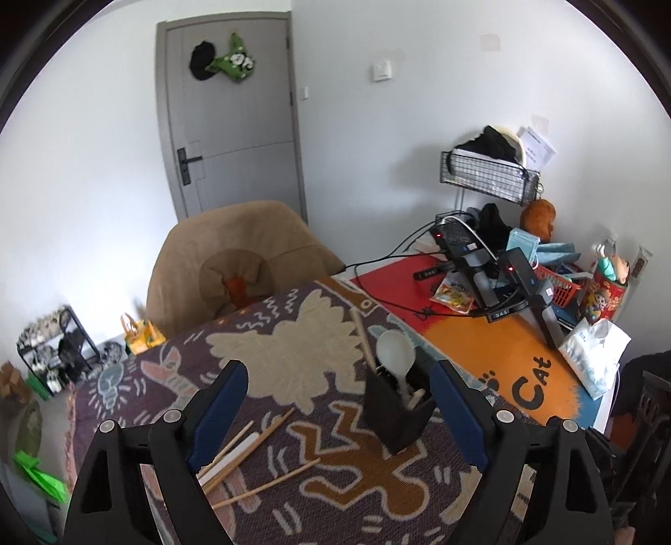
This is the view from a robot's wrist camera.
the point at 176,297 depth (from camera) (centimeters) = 59.2
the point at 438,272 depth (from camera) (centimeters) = 48.9
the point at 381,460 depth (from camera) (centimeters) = 26.3
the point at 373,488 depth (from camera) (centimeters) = 23.3
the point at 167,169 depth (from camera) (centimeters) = 112.0
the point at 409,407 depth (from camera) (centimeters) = 20.4
